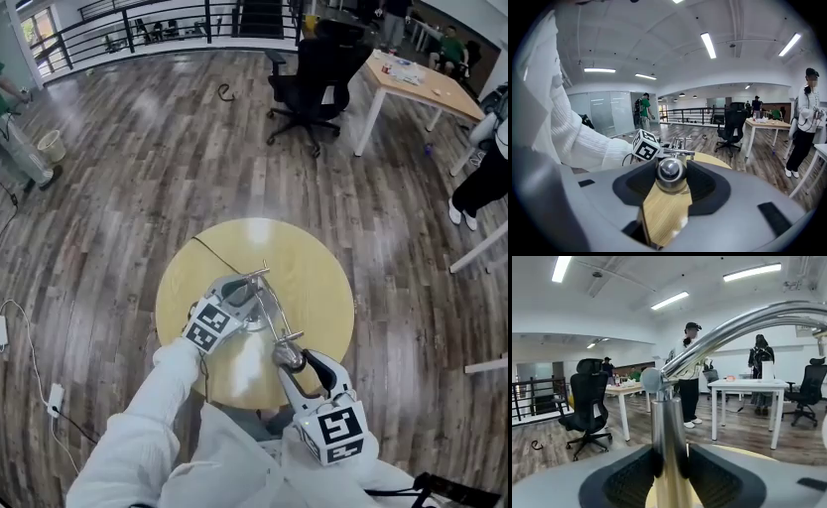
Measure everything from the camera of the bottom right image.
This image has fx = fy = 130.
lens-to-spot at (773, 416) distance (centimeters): 158
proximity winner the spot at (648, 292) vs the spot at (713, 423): spot at (713, 423)
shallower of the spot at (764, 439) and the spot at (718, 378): spot at (764, 439)
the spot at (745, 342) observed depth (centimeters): 339
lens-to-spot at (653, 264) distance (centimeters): 239
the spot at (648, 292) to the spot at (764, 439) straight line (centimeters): 450
